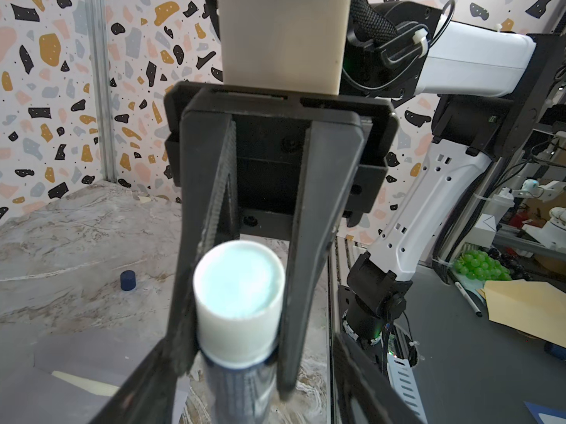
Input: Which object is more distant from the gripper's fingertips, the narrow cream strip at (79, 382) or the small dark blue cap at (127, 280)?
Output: The small dark blue cap.
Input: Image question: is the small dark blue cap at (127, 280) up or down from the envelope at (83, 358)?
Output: Up.
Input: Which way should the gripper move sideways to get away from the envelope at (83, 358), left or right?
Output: Right.
